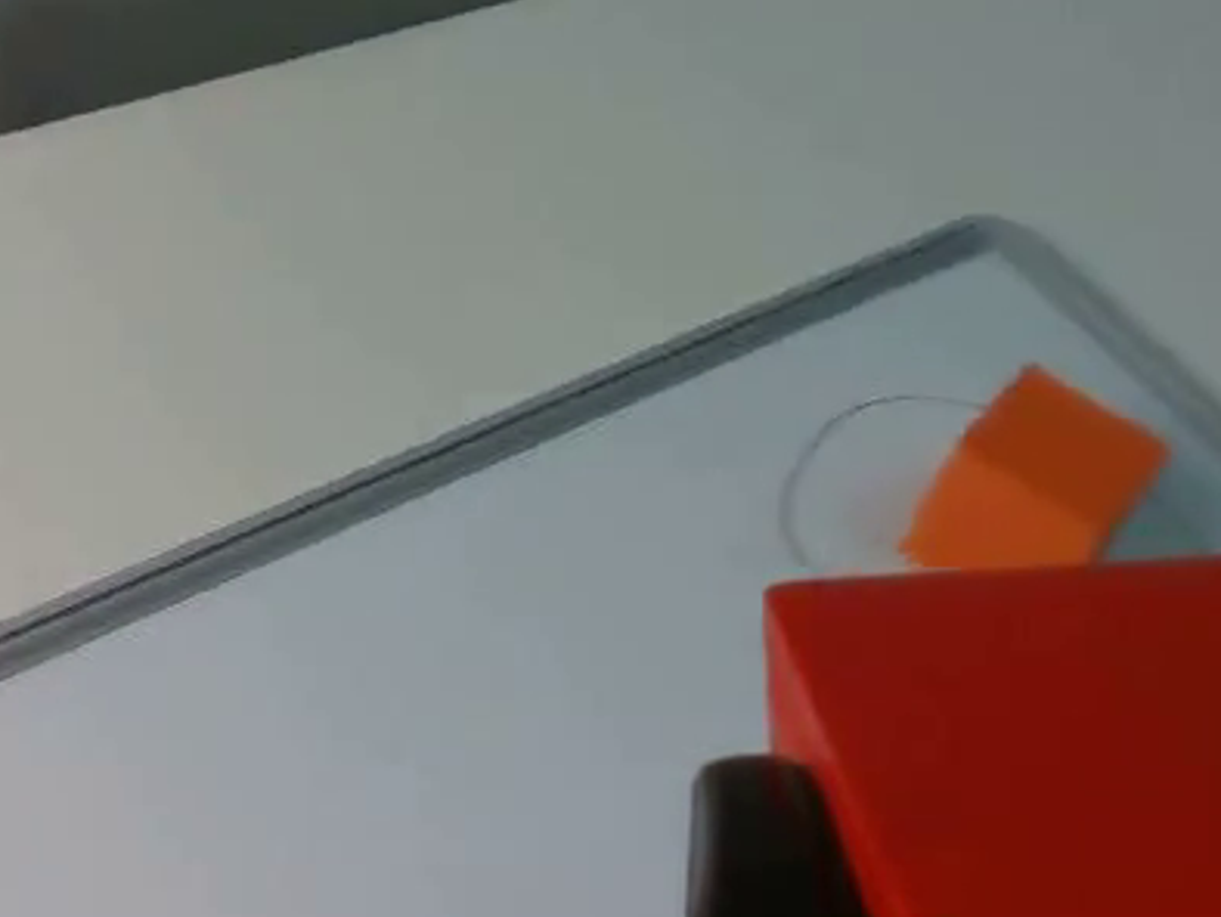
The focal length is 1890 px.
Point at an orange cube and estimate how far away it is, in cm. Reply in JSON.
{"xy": [1049, 472], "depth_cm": 56.2}
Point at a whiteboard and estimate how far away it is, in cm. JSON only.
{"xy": [351, 807], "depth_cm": 50.5}
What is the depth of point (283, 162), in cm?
69.5
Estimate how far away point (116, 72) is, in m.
0.75
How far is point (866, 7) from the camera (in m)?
0.83
